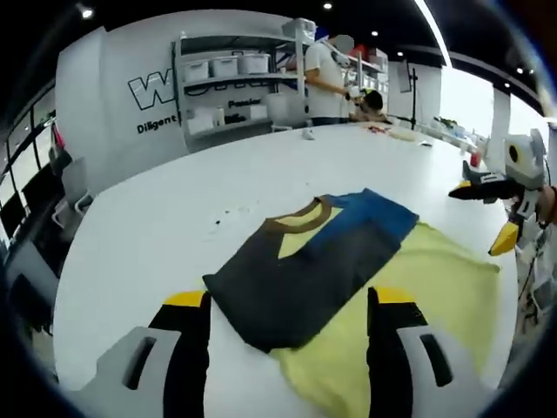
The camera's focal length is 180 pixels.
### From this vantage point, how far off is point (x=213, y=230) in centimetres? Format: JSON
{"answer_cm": 31.7}

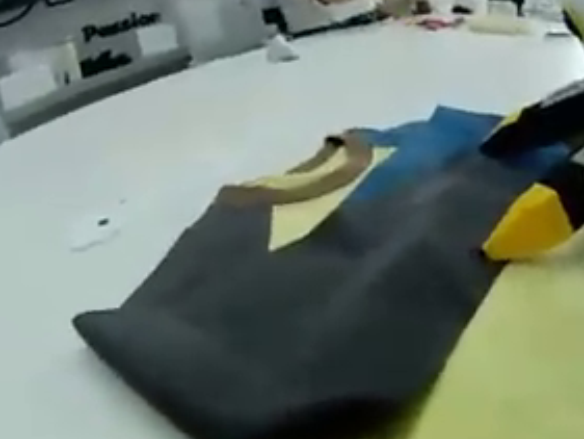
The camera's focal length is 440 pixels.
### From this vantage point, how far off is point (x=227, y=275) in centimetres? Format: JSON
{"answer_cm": 22.4}

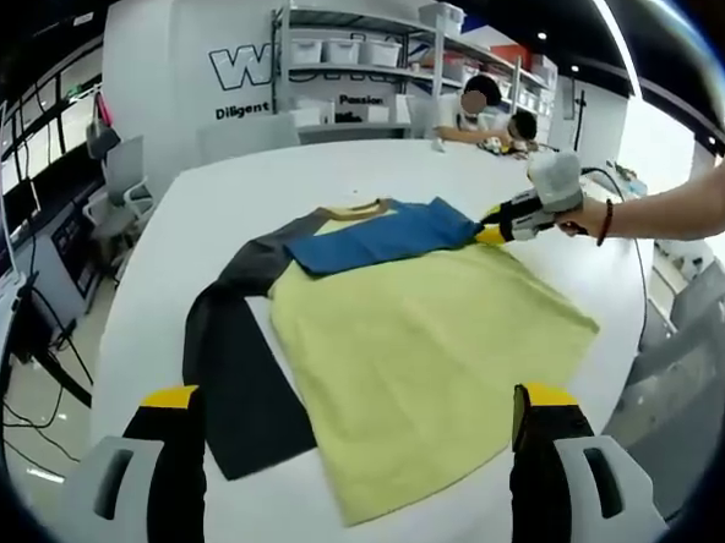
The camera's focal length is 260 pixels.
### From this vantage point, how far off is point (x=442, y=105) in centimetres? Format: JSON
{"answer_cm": 134.0}

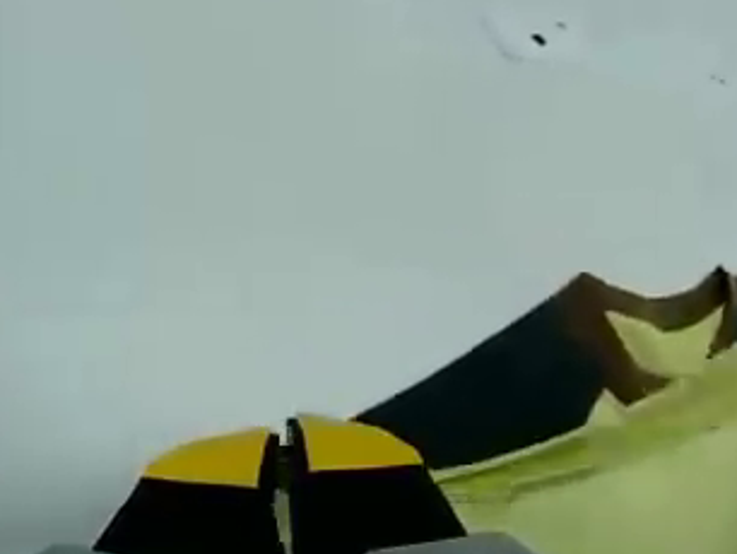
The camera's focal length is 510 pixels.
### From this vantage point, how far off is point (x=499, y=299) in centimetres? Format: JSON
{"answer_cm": 21.1}

